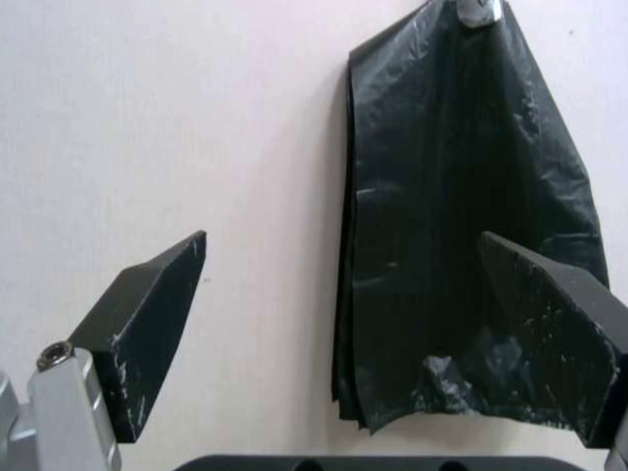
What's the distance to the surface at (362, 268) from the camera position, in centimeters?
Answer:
I'd estimate 33.5cm.
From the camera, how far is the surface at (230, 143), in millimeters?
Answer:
I'd estimate 360mm.
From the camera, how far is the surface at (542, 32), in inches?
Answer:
The depth is 16.6in.
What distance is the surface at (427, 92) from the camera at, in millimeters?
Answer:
The surface at (427, 92) sits about 356mm away.
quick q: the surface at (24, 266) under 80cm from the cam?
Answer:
yes
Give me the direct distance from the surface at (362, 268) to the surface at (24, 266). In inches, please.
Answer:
About 13.8in apart.
